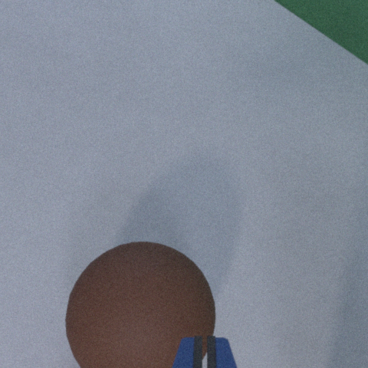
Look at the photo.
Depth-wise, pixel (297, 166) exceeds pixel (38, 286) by 13cm.
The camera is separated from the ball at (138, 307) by 18cm.
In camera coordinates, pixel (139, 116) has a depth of 38cm.
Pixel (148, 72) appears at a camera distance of 42cm.
